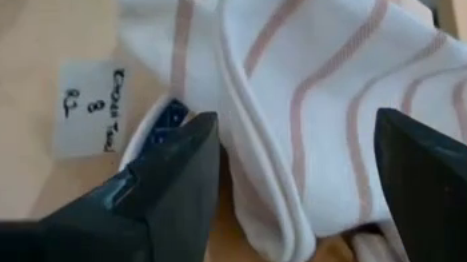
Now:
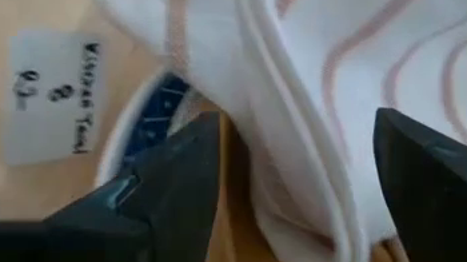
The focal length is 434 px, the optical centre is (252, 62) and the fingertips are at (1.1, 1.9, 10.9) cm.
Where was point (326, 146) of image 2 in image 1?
[277, 163]
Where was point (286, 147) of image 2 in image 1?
[251, 162]
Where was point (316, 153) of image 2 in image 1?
[270, 168]
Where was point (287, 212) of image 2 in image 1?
[255, 209]
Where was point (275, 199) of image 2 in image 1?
[248, 199]
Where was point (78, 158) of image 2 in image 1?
[106, 155]
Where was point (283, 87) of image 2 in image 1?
[247, 118]
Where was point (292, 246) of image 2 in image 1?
[259, 233]
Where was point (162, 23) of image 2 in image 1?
[169, 60]
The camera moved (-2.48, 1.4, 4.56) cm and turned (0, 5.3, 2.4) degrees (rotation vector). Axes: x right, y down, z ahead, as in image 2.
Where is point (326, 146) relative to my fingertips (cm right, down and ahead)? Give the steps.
Same point in image 1: (277, 163)
Lens distortion: small
Corrected for the turn = (277, 163) rotated by (0, -5.3, -2.4) degrees = (241, 163)
Parallax in x = 241 - 326 = -85 px
Pixels from centre = 241 - 252 = -11 px
Depth = (focal length * move right - pixels from centre * move ahead) / parallax = (434 * (-2.48) - (-11) * 4.56) / (-85) = (-1076.32 - (-50.16)) / (-85) = -1026.16 / (-85) = 12.1 cm
Right of the camera = (x - centre x) * depth / focal length = (326 - 252) * 12.1 / 434 = 2.1 cm
Down from the camera = (y - centre y) * depth / focal length = (146 - 62) * 12.1 / 434 = 2.3 cm
Offset = (right, down, depth) - fingertips = (2.1, 2.3, 12.1) - (1.1, 1.9, 10.9) = (1.0, 0.4, 1.2) cm
Between the fingers? maybe
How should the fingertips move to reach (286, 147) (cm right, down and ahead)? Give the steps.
Same point in image 1: (251, 162)
Lens distortion: small
Corrected for the turn = (251, 162) rotated by (0, -5.3, -2.4) degrees = (215, 163)
Parallax in x = 215 - 286 = -71 px
Pixels from centre = 215 - 252 = -37 px
Depth = (focal length * move right - pixels from centre * move ahead) / parallax = (434 * (-2.48) - (-37) * 4.56) / (-71) = (-1076.32 - (-168.72)) / (-71) = -907.6 / (-71) = 12.8 cm
Right of the camera = (x - centre x) * depth / focal length = (286 - 252) * 12.8 / 434 = 1.0 cm
Down from the camera = (y - centre y) * depth / focal length = (147 - 62) * 12.8 / 434 = 2.5 cm
Offset = (right, down, depth) - fingertips = (1.0, 2.5, 12.8) - (1.1, 1.9, 10.9) = (-0.1, 0.6, 1.9) cm
Between the fingers? no
